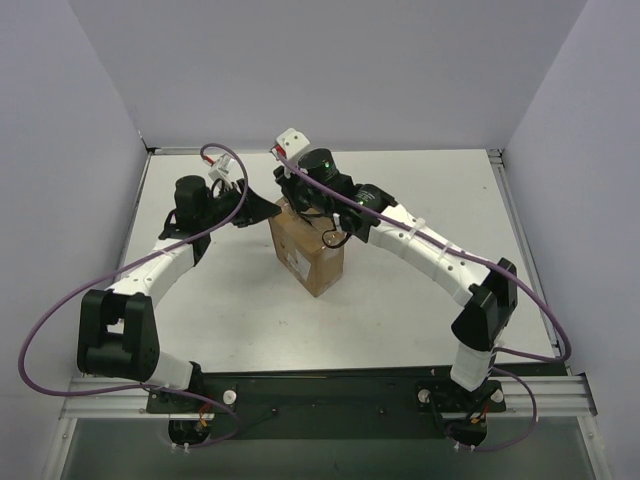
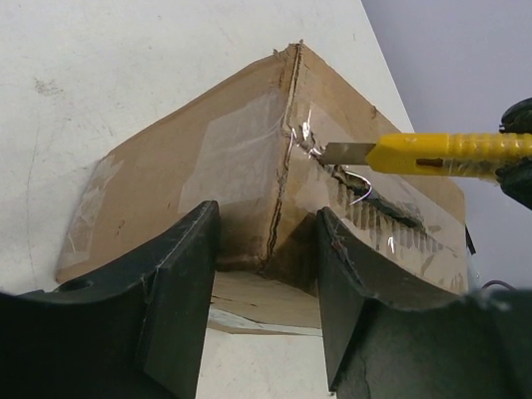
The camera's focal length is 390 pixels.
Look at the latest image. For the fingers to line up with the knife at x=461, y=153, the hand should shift six centimetres to the right.
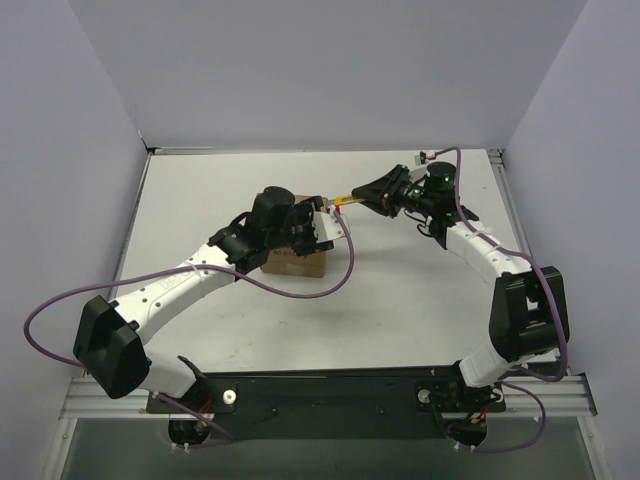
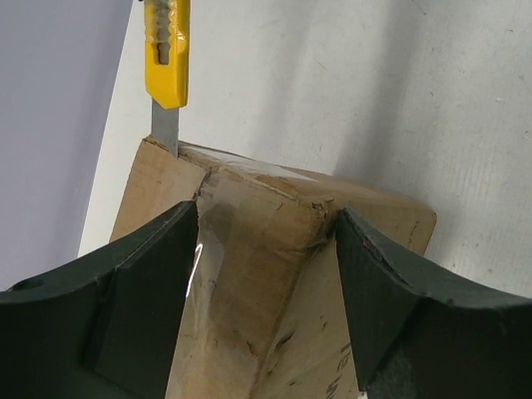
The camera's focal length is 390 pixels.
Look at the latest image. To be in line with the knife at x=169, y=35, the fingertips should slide four centimetres to the left.
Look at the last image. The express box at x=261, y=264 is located two centimetres from the end effector's fingertips.
